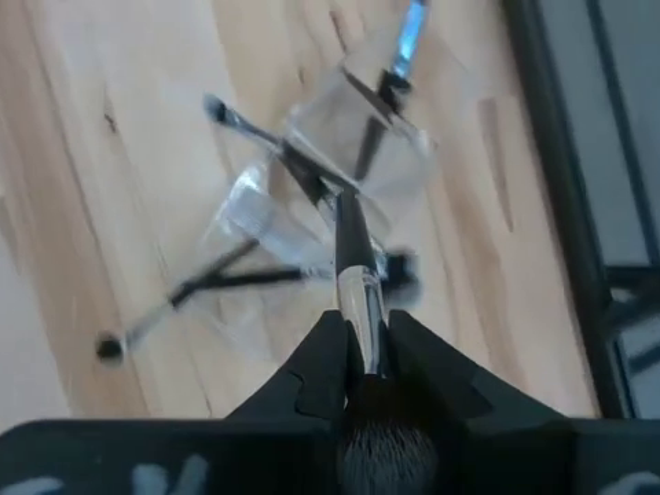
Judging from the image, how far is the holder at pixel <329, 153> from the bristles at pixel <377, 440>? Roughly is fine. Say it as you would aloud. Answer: seven inches
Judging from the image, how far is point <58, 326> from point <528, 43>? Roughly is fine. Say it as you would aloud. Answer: fifteen inches
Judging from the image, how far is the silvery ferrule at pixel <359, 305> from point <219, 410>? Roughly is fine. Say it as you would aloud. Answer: seven inches
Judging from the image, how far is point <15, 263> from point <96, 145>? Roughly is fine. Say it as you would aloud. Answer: three inches
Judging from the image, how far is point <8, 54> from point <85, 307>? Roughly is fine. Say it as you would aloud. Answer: five inches
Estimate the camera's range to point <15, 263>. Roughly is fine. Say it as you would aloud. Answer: nine inches
